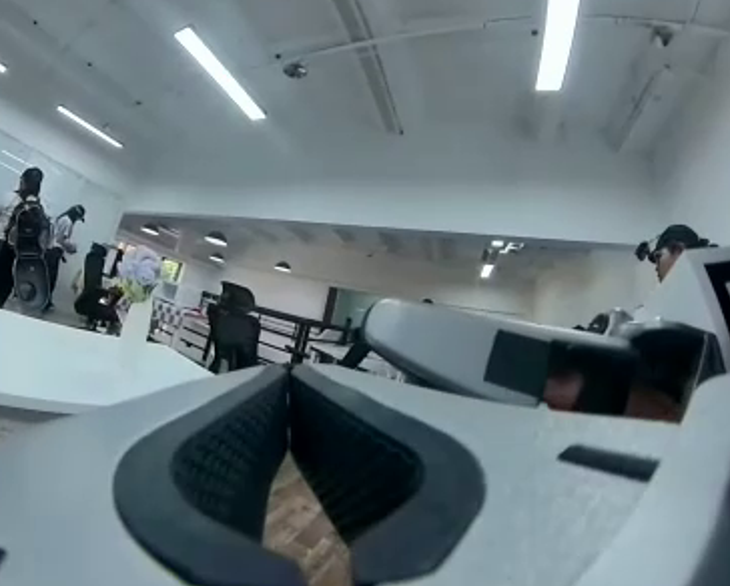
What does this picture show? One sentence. A wrist or gripper camera's view across a bright, white-walled room, with dark gripper fingers in front and a few people in the background.
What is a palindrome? A palindrome is a word or phrase that reads the same forwards and backwards, such as "level".
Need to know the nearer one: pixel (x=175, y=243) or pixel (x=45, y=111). Pixel (x=45, y=111)
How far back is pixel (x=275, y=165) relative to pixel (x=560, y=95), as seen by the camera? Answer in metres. ~1.62 meters
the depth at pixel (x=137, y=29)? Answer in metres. ~1.95 meters
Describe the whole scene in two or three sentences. The view is tilted and looks across a large white room with strip lights on the ceiling and dark, textured gripper fingers in the foreground. On the left, people stand beyond a white surface with pale flowers on it, and a person in a dark cap is at the right. Black chairs and a dark railing can be seen further back.
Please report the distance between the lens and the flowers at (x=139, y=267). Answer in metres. ~0.64 meters
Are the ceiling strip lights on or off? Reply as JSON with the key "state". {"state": "on"}
